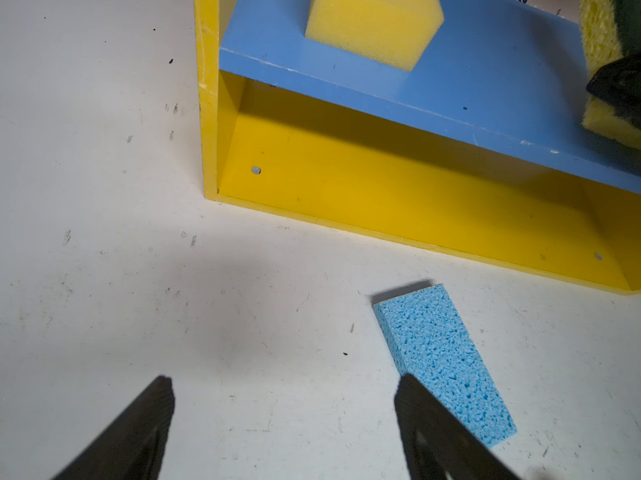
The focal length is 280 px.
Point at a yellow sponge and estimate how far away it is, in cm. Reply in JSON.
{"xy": [383, 25], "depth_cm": 15.5}
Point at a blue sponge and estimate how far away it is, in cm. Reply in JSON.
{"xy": [427, 336], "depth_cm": 23.9}
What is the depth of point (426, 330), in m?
0.24
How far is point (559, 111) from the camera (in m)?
0.20
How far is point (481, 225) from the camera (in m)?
0.32
